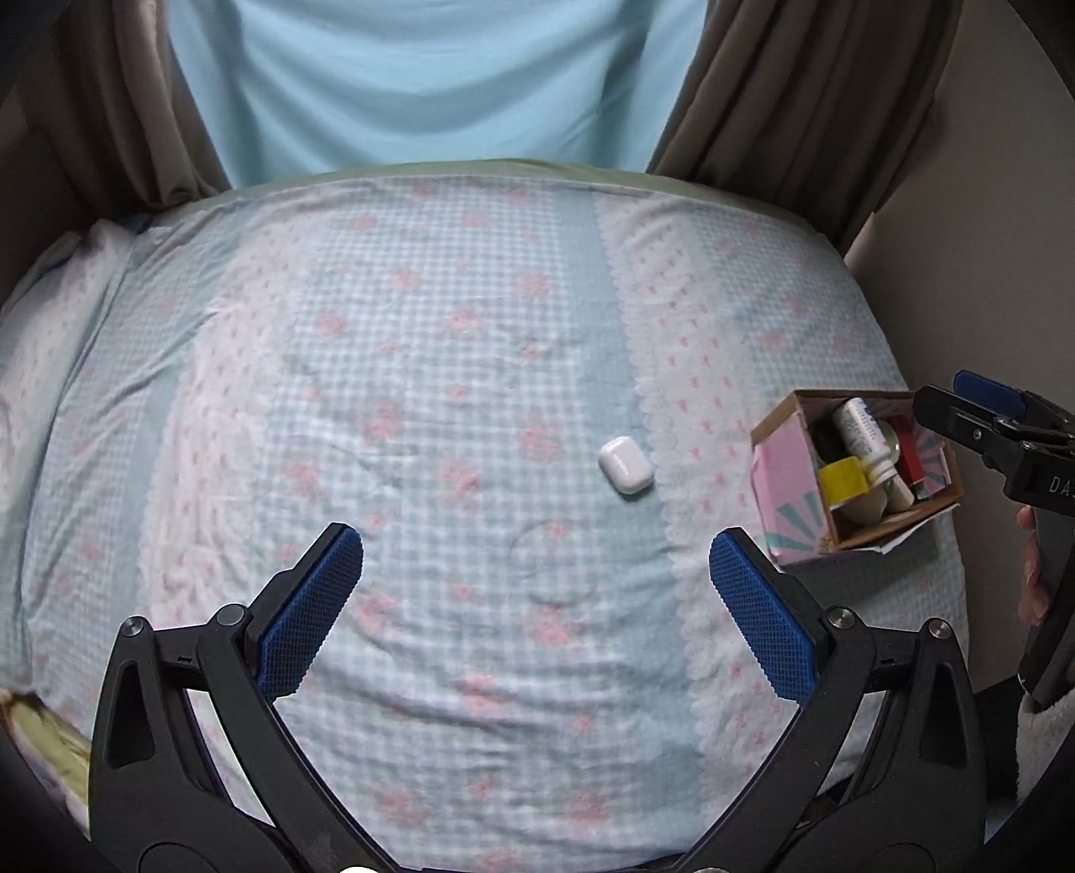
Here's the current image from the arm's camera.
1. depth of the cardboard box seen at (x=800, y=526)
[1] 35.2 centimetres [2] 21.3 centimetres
1
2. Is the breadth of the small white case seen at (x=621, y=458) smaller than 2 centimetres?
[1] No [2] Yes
1
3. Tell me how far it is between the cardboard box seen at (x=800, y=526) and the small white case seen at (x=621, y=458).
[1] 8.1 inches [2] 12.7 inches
1
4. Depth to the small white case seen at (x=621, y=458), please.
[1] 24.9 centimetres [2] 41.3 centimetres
2
